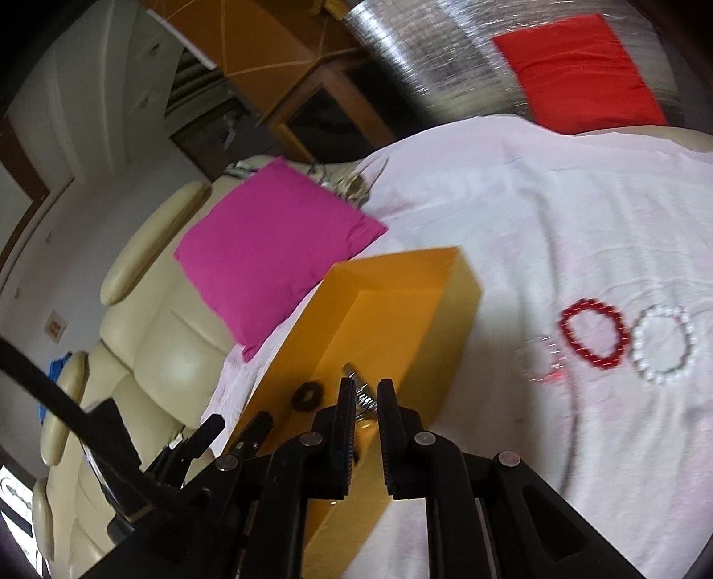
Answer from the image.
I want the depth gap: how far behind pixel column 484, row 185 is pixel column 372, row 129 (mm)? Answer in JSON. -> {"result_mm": 358}
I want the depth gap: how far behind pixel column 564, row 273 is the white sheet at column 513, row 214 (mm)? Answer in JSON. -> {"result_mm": 104}
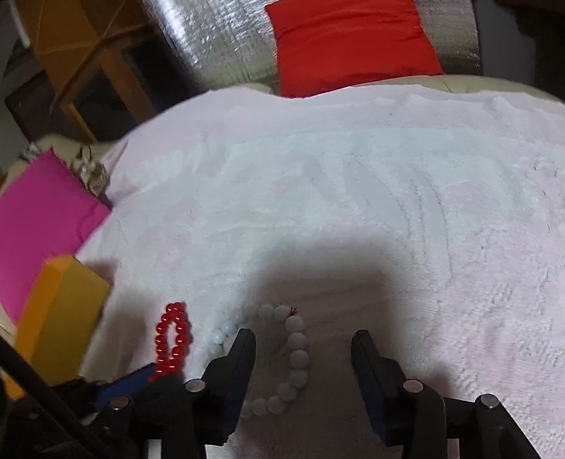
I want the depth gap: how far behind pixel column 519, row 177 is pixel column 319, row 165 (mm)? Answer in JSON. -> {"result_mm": 103}
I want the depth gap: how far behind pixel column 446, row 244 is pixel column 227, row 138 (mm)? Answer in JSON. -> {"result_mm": 271}
